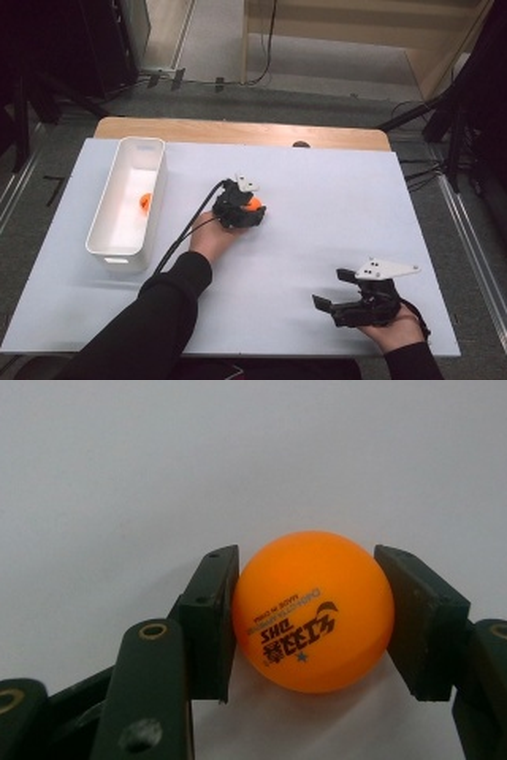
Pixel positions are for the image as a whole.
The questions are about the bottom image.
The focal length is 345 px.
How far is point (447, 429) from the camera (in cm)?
15.3
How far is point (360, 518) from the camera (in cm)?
12.9
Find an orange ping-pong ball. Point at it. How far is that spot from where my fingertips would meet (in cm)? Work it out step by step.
Where the fingertips would meet: pixel (301, 576), depth ≈ 11.2 cm
Orange ping-pong ball: pixel (313, 611), depth ≈ 6.0 cm
Forward = object depth − fingertip depth = 6.0 − 11.2 = -5.2 cm
Right of the fingertips ≈ -0.3 cm
Down from the fingertips ≈ 0.5 cm
Total distance = √(forward² + right² + down²) = √((-5.2)² + (-0.3)² + 0.5²) = 5.2 cm
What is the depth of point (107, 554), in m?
0.120
